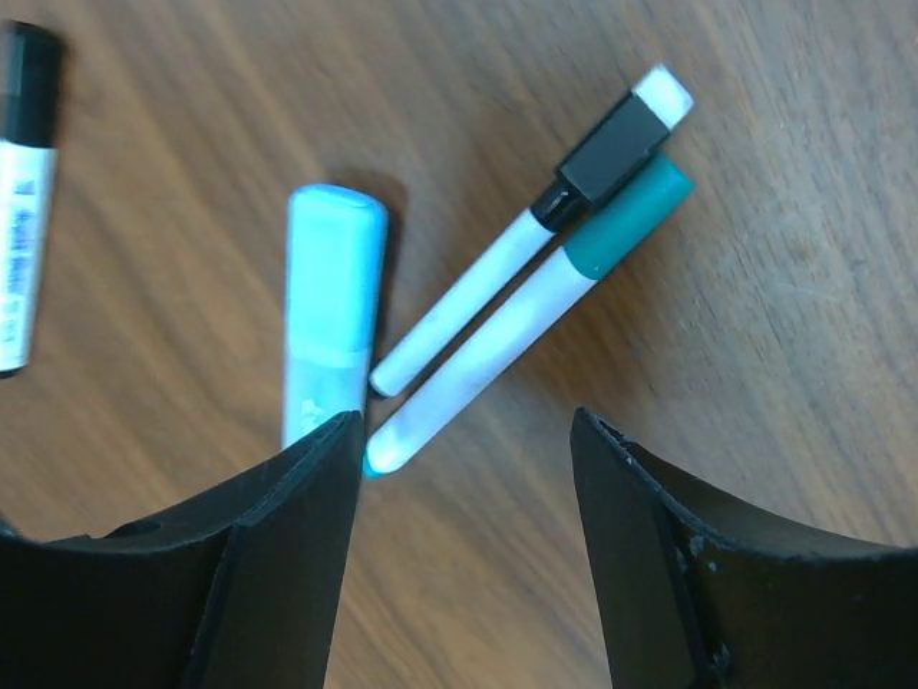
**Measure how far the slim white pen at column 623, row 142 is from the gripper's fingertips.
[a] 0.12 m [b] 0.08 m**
b

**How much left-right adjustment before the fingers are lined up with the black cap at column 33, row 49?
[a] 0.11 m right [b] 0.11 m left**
b

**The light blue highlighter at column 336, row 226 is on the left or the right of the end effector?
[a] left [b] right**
a

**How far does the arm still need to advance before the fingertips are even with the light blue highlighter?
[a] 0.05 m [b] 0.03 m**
b

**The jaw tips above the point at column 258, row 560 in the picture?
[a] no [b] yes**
b

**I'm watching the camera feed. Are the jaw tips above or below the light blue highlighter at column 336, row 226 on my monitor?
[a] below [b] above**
a

